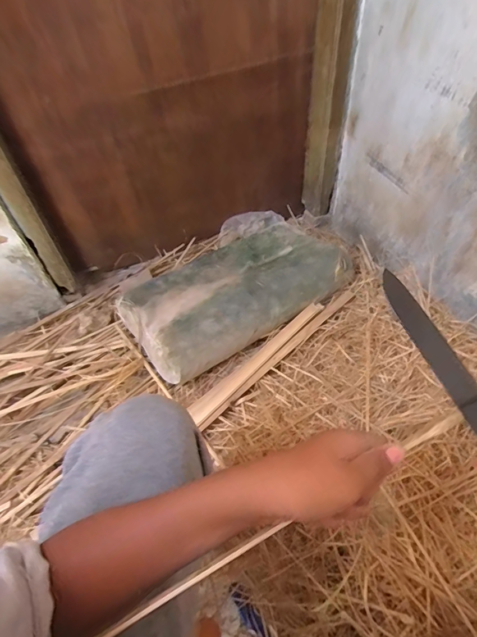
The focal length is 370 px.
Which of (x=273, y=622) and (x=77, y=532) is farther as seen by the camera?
(x=273, y=622)

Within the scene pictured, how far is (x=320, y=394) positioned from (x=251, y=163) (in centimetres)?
73.7

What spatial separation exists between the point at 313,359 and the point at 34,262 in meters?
0.754

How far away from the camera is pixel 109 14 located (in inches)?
29.57

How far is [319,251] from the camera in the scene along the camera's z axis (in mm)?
1030

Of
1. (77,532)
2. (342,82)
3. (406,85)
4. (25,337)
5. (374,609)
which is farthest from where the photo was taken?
(25,337)

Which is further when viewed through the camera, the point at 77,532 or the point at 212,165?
the point at 212,165

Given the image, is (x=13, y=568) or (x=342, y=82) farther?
(x=342, y=82)

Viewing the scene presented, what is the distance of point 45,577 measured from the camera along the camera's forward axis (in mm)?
293

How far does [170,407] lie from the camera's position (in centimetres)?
42.4

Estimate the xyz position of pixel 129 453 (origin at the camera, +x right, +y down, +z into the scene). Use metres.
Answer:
(-0.111, 0.137, 0.377)

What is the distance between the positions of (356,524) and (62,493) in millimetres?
492

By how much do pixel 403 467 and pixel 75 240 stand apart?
3.468 feet

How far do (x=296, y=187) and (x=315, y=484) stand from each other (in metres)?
1.149

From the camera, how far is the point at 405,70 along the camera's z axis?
79.0 centimetres

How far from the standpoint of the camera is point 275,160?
117.1cm

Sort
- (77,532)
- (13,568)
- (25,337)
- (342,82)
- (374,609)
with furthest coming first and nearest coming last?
1. (25,337)
2. (342,82)
3. (374,609)
4. (77,532)
5. (13,568)

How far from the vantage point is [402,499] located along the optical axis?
652 millimetres

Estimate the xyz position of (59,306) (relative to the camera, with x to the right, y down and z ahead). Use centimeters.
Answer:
(-53.0, -3.4, 110.0)

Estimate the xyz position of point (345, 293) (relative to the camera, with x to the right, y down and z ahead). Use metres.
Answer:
(0.300, -0.070, 1.040)

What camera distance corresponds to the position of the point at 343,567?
61.2 cm

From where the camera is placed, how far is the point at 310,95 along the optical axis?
104.6 cm

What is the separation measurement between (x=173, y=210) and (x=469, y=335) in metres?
0.874
